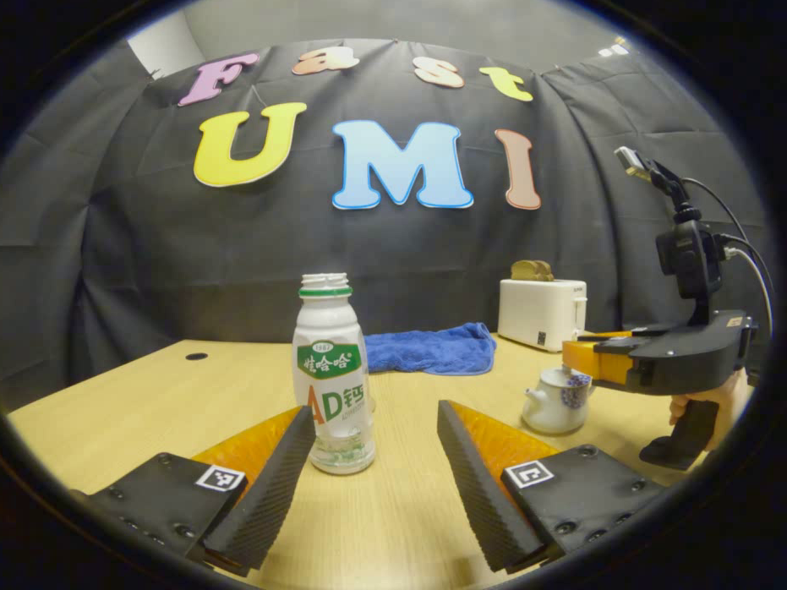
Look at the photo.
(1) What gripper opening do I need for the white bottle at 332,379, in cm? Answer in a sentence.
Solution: The true width of the white bottle at 332,379 is 5.7 centimetres.
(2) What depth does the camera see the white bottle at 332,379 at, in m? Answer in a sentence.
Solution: The estimated depth of the white bottle at 332,379 from the camera is 0.189 metres.
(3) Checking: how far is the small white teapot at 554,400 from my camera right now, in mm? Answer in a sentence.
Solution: The small white teapot at 554,400 sits 224 millimetres from the camera.
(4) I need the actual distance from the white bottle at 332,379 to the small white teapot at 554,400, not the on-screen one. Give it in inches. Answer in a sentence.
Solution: A string stretched from the white bottle at 332,379 to the small white teapot at 554,400 would measure 9.5 inches.
